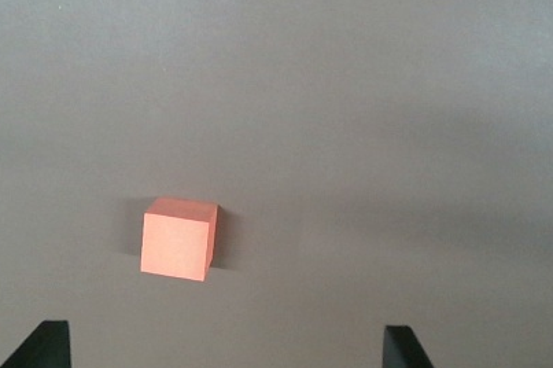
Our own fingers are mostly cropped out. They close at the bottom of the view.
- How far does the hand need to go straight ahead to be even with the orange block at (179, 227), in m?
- Along the tool axis, the orange block at (179, 227) sits beyond the tool tip by 0.333m.
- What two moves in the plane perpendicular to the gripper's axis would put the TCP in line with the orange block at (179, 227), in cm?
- To line the gripper up with the orange block at (179, 227) in its own frame, it should move 6.7cm left and 3.8cm down.
